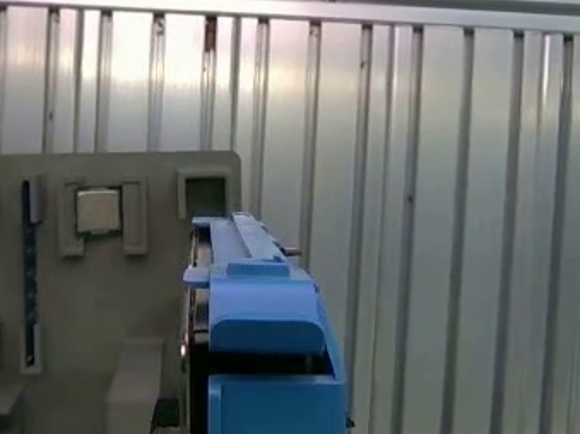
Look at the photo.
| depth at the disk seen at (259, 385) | 4.3 in |
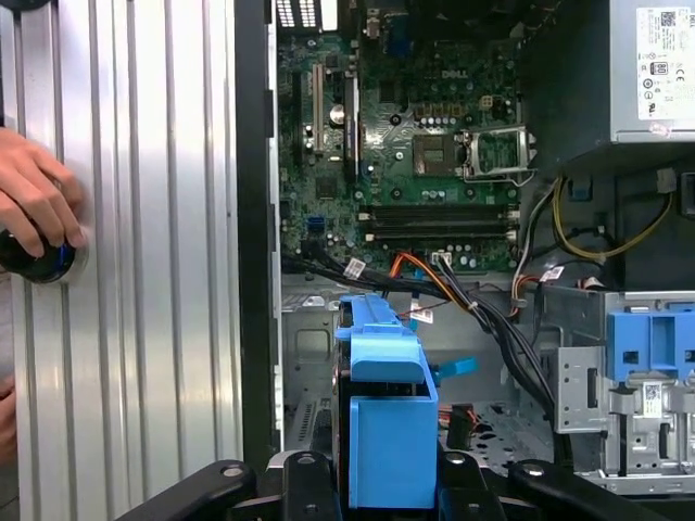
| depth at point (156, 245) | 18.0 in |
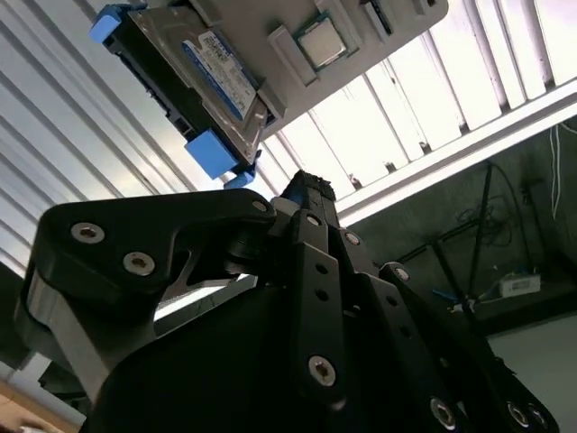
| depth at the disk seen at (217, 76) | 9.5 in |
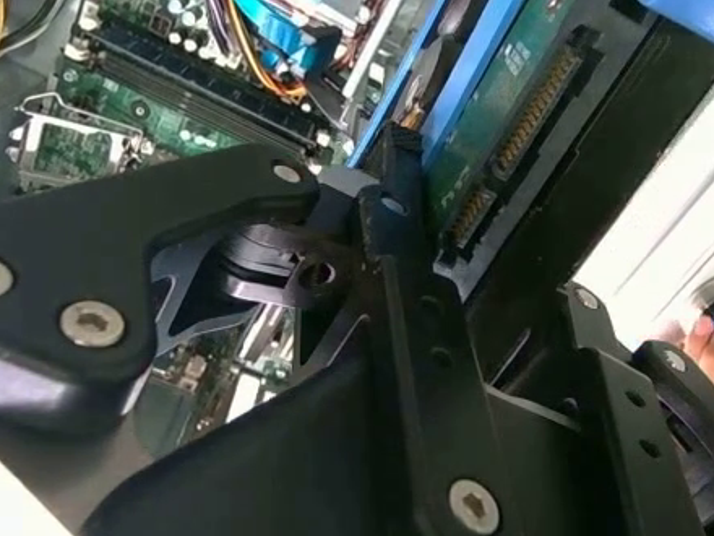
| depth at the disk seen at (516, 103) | 4.4 in |
